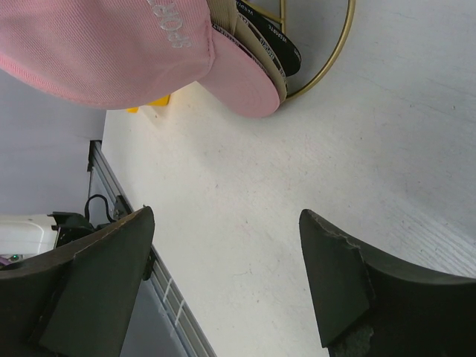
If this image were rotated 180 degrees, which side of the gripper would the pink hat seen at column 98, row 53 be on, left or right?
right
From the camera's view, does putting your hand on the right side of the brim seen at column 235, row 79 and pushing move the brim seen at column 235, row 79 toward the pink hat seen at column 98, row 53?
yes
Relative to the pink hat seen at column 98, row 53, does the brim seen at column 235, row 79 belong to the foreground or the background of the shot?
the background
